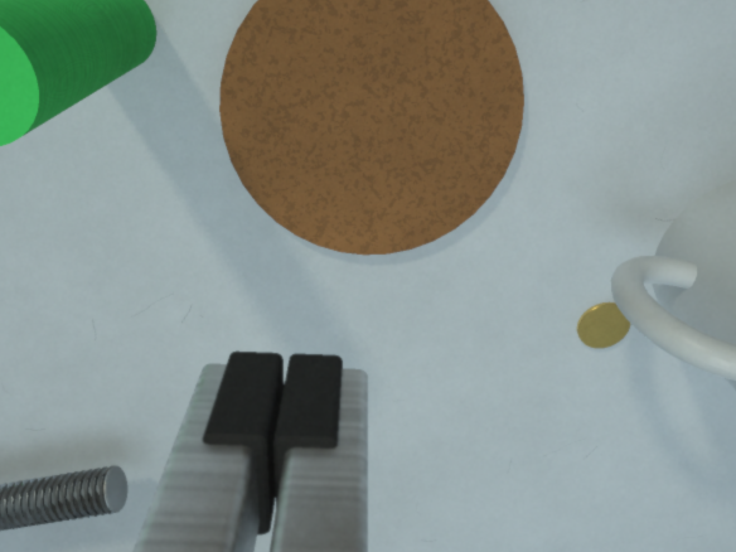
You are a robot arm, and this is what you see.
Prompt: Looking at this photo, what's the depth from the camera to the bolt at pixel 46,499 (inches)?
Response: roughly 10.0 inches

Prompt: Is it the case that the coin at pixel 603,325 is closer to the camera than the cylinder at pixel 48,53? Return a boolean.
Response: false

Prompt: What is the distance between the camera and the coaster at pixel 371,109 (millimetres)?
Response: roughly 204 millimetres

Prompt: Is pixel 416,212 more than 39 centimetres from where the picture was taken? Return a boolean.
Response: false

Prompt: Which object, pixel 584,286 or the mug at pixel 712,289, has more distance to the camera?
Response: pixel 584,286

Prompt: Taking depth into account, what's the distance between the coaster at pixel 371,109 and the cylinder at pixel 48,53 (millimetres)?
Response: roughly 104 millimetres

